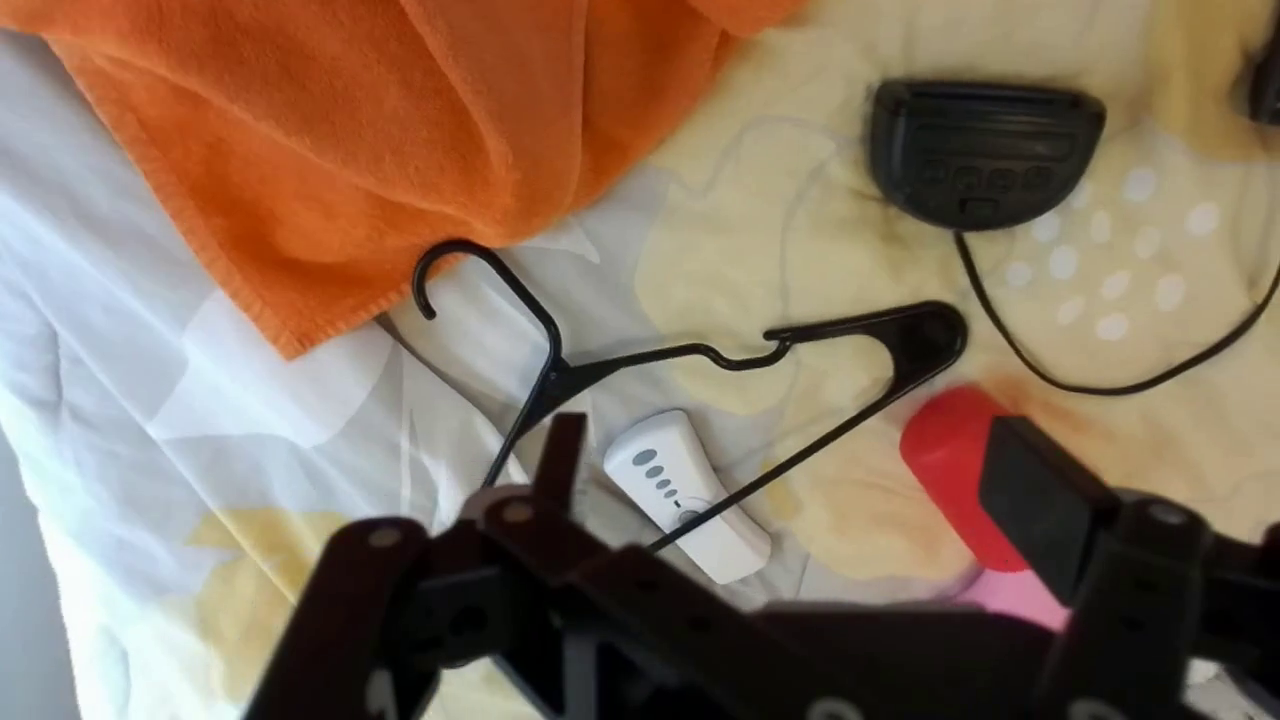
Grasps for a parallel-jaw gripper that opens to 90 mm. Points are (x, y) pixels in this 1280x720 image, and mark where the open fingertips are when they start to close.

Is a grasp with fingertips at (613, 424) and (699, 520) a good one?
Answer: Yes

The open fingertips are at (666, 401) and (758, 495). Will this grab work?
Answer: Yes

